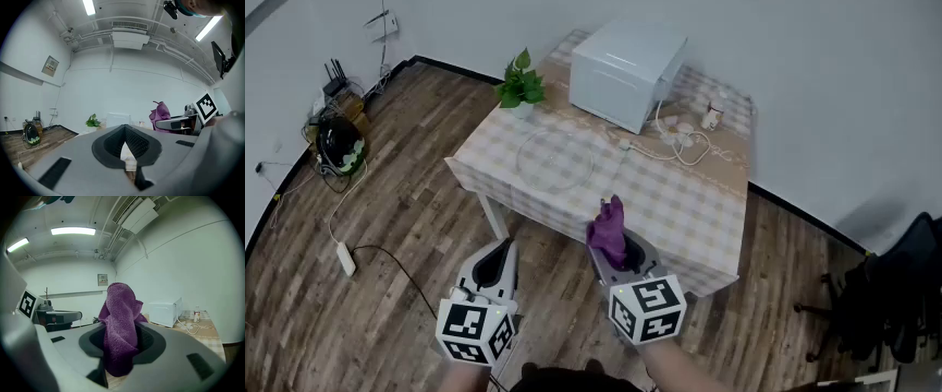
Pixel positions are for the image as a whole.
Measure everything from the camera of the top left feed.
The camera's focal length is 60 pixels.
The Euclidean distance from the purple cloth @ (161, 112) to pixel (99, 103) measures 1.50 m.
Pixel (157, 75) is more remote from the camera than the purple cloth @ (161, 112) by 1.40 m.
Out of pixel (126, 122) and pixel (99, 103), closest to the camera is pixel (126, 122).
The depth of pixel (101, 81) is 1.53 m.
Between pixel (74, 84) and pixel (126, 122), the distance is 1.96 m.
